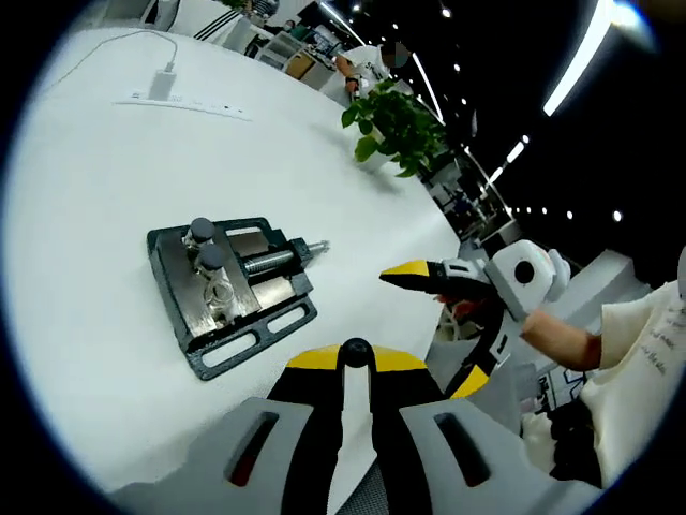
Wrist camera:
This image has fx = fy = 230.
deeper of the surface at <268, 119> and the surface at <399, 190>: surface at <399, 190>
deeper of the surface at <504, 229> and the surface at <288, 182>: surface at <504, 229>
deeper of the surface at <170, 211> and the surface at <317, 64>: surface at <317, 64>
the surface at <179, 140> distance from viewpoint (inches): 8.6
